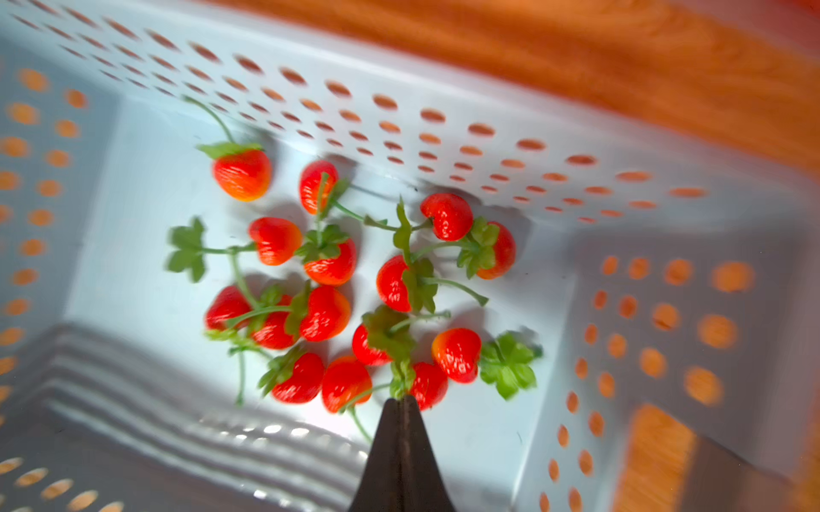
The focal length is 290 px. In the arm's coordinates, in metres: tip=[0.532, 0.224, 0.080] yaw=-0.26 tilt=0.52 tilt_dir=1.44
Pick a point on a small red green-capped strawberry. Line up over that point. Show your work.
Small red green-capped strawberry: at (274, 233)
Spot straight below the gripper: (411, 366)
Gap right in the picture ≈ -0.070 m
Gap up in the picture ≈ 0.061 m
Picture right, in the arm's axes = (cos(yaw), sin(yaw)) = (cos(-0.26), sin(-0.26)) = (0.966, -0.257)
Picture up, in the arm's axes = (-sin(yaw), cos(yaw)) = (0.257, 0.966)
Move = gap right · picture right + gap up · picture up = -0.070 · (0.966, -0.257) + 0.061 · (0.257, 0.966) = (-0.052, 0.077) m
New position = tip + move = (0.532, 0.224) + (-0.052, 0.077) = (0.480, 0.301) m
Length of the move = √((-0.052)² + 0.077²) = 0.093 m
Lined up already (within 0.02 m)? 0.093 ≥ 0.02, so no
